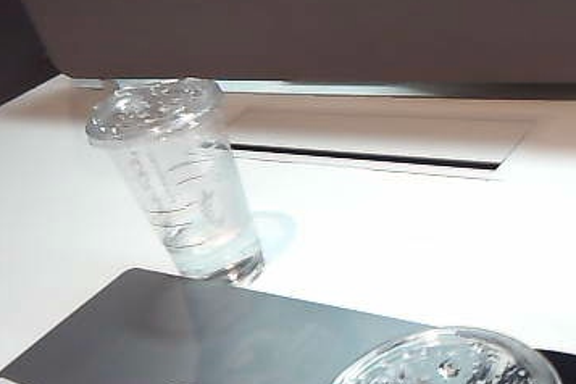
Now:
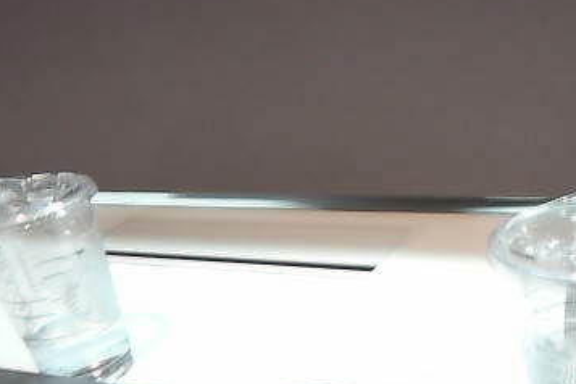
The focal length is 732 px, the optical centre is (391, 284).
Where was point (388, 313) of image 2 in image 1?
[515, 218]
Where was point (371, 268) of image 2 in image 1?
[497, 166]
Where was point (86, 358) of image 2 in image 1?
[221, 261]
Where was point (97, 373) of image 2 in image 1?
[233, 276]
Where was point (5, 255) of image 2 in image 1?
[141, 163]
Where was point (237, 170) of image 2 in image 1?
[354, 57]
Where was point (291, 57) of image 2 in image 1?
out of view
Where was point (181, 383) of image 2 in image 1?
[311, 288]
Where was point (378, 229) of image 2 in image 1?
[501, 121]
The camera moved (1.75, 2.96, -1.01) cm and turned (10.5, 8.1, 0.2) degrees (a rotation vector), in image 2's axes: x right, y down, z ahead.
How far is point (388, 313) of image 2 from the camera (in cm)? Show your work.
Same point in image 1: (515, 218)
Lens distortion: small
Without the rotation = (515, 218) rotated by (-10.5, -8.1, -0.2) degrees = (410, 352)
Parallax in y = 352 - 313 = 39 px
Pixels from centre = 352 - 284 = 68 px
Depth = (focal length × move down - pixels from centre × move ahead) / parallax = (732 × 2.96 - 68 × (-1.01)) / 39 = (2166.72 - (-68.68)) / 39 = 2235.4 / 39 = 57.3 cm
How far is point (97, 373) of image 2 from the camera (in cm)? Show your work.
Same point in image 1: (233, 276)
Lens distortion: small
Without the rotation = (233, 276) rotated by (-10.5, -8.1, -0.2) degrees = (117, 415)
Parallax in y = 415 - 373 = 42 px
Pixels from centre = 415 - 284 = 131 px
Depth = (focal length × move down - pixels from centre × move ahead) / parallax = (732 × 2.96 - 131 × (-1.01)) / 42 = (2166.72 - (-132.31)) / 42 = 2299.03 / 42 = 54.7 cm
